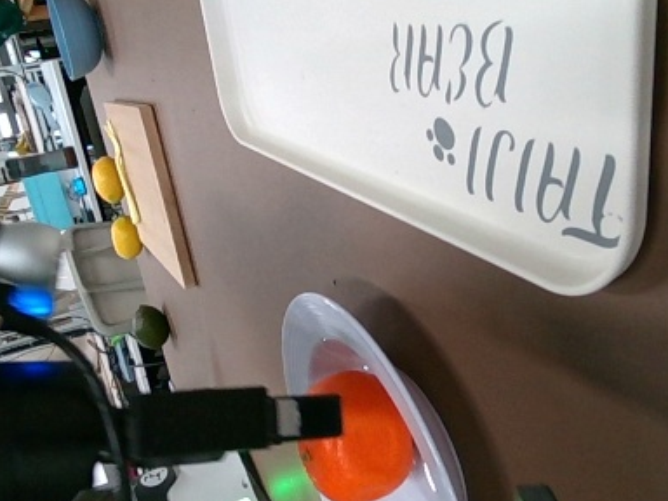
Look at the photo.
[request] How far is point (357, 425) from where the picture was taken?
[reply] approx. 0.355 meters
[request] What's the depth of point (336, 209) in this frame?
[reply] approx. 0.405 meters
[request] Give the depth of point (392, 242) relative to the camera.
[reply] approx. 0.352 meters
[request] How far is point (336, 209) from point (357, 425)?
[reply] approx. 0.127 meters
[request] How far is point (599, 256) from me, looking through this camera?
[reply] approx. 0.213 meters
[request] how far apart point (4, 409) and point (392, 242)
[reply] approx. 0.193 meters
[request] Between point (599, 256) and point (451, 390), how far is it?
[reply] approx. 0.145 meters
